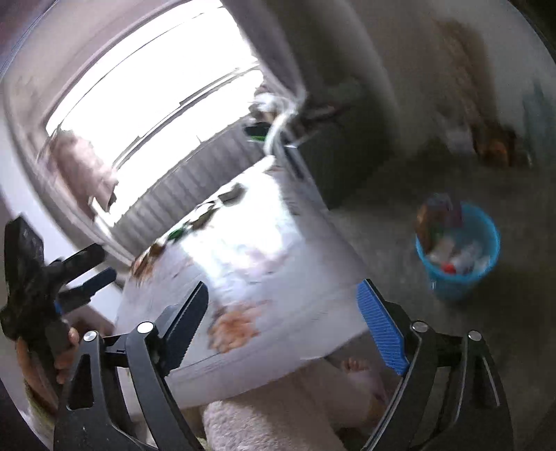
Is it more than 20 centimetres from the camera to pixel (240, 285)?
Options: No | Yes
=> Yes
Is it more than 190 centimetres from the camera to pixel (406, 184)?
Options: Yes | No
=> No
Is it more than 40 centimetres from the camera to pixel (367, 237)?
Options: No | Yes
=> Yes
